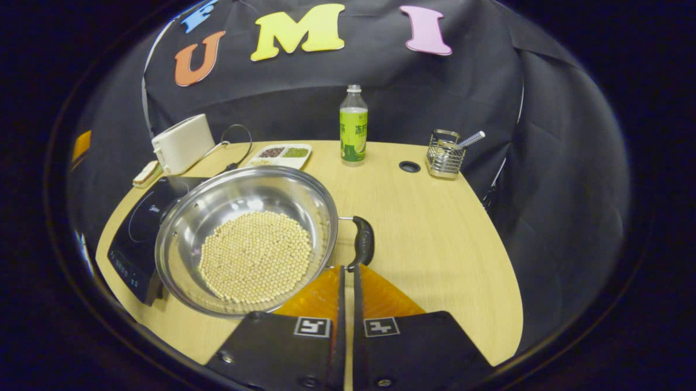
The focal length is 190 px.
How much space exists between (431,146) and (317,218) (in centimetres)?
35.6

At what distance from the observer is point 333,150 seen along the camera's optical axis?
53.4 cm

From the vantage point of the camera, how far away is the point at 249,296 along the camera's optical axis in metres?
0.178

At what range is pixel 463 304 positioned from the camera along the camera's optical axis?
0.178 m

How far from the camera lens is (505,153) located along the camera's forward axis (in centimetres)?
62.5

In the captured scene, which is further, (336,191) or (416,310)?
(336,191)

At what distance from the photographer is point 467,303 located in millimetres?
177

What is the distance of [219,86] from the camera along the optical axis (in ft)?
1.715

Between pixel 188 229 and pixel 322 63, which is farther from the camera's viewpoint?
pixel 322 63

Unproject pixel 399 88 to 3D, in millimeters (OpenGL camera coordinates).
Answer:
(184, 431, -555)

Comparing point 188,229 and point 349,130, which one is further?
point 349,130

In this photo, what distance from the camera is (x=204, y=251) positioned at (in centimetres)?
22.2

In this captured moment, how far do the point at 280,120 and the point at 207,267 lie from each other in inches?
25.43

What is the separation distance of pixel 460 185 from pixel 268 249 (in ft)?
1.405

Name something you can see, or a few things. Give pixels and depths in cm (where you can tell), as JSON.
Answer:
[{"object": "wooden table", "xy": [440, 242], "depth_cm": 27.0}, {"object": "green bottle", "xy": [353, 127], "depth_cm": 38.7}, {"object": "steel pot", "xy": [247, 204], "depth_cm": 30.2}, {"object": "wire utensil holder", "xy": [445, 154]}, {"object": "black induction cooktop", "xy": [138, 225]}]

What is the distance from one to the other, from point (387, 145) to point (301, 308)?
0.559 meters

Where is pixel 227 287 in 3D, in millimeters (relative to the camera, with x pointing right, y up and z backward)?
(-158, -137, -183)

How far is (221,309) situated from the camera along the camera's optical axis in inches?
5.29
